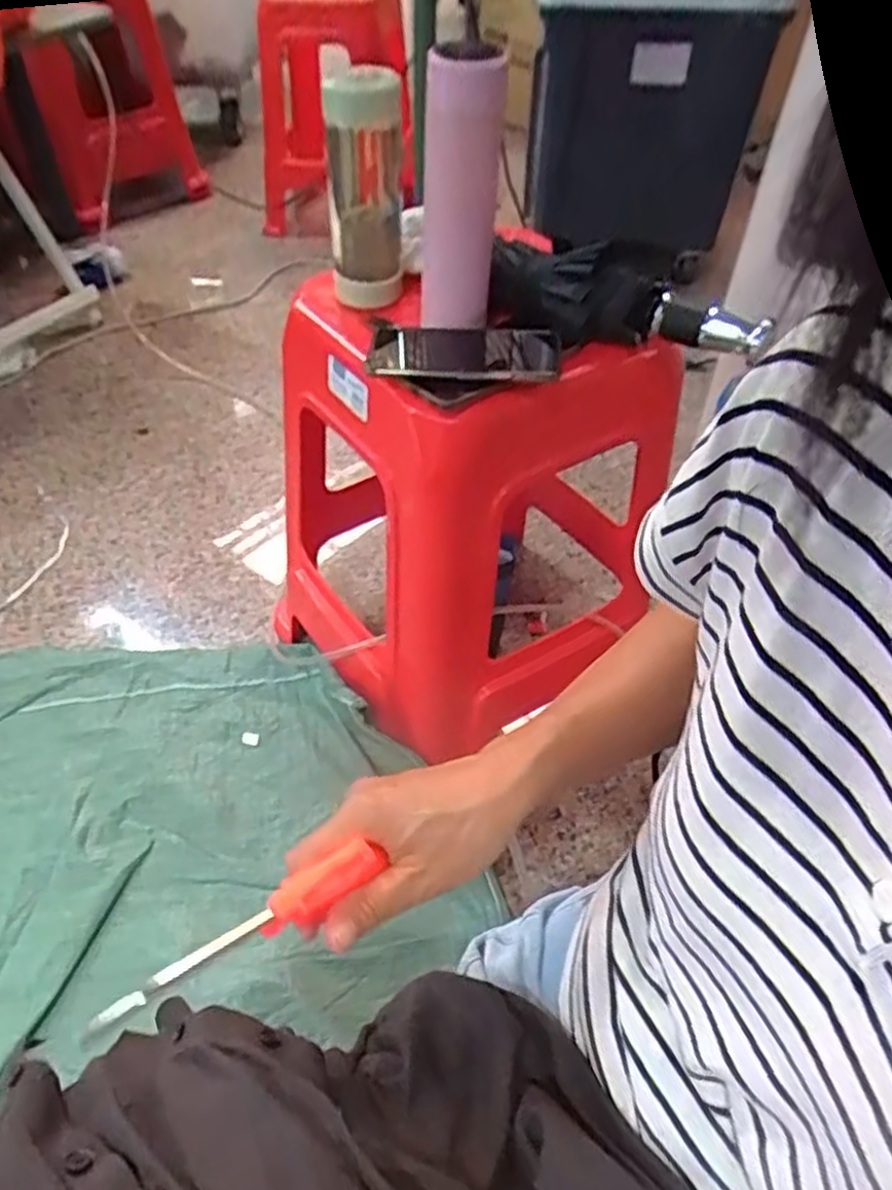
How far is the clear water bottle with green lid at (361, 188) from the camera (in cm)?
65.8
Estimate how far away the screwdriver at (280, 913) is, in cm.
34.1
